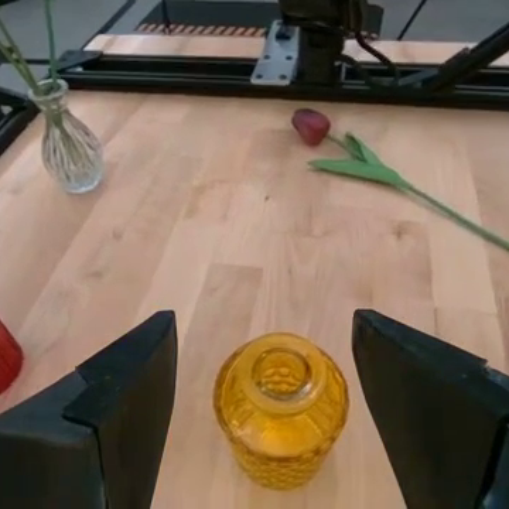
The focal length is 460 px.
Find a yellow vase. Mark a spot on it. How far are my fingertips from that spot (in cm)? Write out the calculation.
Where the fingertips would meet: at (264, 339), depth ≈ 11.0 cm
Yellow vase: at (282, 405), depth ≈ 22.1 cm
Forward = object depth - fingertip depth = 22.1 - 11.0 = 11.1 cm
Right of the fingertips ≈ 1.9 cm
Down from the fingertips ≈ 5.1 cm
Total distance = sqrt(forward^2 + right^2 + down^2) = sqrt(11.1^2 + 1.9^2 + 5.1^2) = 12.4 cm
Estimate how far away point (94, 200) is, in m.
0.49
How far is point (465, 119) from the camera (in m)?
0.53
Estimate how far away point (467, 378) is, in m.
0.07
